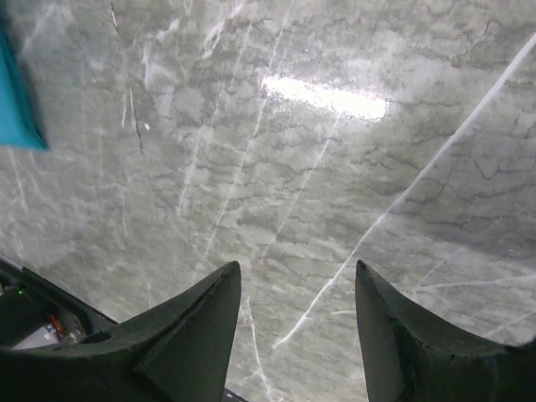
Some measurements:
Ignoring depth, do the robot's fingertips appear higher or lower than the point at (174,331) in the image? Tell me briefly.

The robot's fingertips are higher in the image.

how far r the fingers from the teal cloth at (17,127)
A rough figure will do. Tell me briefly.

I estimate 260 millimetres.

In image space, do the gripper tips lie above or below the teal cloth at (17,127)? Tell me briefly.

The gripper tips appear below the teal cloth at (17,127) in the photo.

